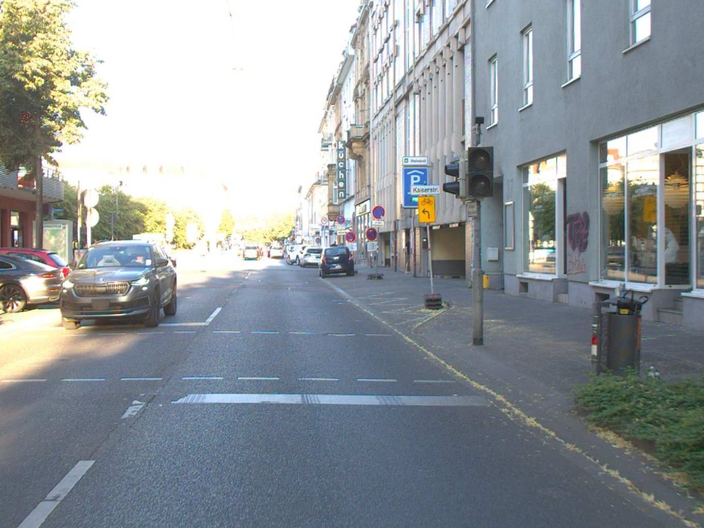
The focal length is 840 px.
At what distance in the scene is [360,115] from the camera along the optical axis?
62780mm

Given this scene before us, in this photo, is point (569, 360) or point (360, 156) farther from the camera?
point (360, 156)

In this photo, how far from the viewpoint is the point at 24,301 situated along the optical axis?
20397 mm

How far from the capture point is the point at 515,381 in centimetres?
971

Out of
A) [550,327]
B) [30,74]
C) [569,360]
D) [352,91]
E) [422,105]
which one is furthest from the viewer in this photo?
[352,91]

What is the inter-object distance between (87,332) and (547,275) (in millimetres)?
11039

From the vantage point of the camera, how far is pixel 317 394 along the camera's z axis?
8781 millimetres

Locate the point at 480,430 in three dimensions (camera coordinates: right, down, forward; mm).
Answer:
(1098, 1364, 7313)

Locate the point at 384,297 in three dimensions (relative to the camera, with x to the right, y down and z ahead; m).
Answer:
(1.00, 0.97, 25.76)

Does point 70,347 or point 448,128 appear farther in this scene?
point 448,128

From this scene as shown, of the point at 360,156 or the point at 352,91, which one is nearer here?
the point at 360,156

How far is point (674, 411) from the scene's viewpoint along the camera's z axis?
6441 millimetres

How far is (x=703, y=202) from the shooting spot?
529 inches

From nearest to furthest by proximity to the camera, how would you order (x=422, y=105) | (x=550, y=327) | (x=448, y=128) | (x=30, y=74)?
(x=550, y=327), (x=30, y=74), (x=448, y=128), (x=422, y=105)

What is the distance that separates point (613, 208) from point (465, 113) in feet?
39.7

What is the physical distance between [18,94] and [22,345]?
13962 mm

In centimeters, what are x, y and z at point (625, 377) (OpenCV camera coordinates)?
(246, 97, 773)

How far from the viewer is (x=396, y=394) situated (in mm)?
8985

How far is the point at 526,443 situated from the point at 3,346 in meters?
9.53

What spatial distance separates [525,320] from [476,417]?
8.39m

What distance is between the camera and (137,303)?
52.4 ft

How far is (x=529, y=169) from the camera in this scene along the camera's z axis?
2251cm

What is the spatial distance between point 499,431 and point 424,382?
256 centimetres
